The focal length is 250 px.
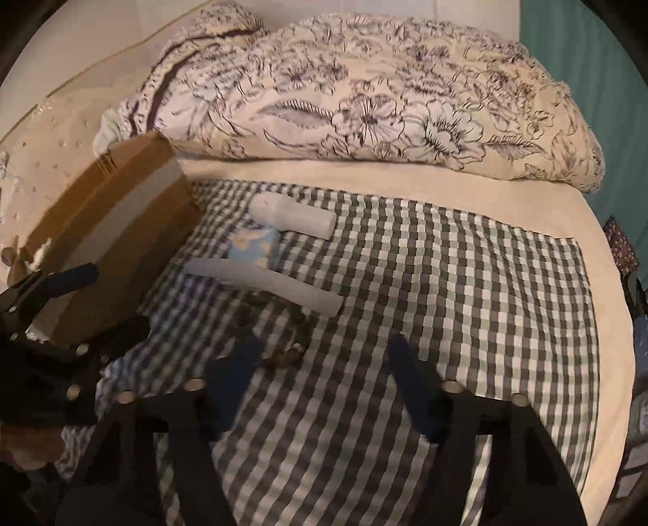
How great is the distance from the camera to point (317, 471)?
0.144 metres

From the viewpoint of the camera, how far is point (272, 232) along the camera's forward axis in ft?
0.883

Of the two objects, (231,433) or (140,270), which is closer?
(231,433)

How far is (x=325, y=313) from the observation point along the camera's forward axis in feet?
0.741

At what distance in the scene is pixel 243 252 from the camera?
26.0cm

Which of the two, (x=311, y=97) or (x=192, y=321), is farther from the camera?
(x=311, y=97)

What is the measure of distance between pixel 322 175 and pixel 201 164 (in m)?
0.285

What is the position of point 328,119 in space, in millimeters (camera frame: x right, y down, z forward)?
(6, -223, 319)

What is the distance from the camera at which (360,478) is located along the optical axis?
0.451ft

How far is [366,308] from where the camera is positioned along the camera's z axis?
0.731 feet

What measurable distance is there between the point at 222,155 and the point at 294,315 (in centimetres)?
34.6

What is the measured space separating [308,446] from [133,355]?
21.0 centimetres

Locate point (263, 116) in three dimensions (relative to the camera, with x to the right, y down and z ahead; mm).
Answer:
(-96, -247, 334)

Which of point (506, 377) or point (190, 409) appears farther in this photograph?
point (506, 377)

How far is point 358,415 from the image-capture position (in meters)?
0.169

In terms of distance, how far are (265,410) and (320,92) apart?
41.0cm

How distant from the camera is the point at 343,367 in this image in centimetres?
19.4

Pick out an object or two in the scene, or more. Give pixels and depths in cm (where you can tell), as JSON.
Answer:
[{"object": "bead bracelet", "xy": [280, 336]}, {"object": "gingham cloth", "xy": [446, 283], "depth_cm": 21.7}]
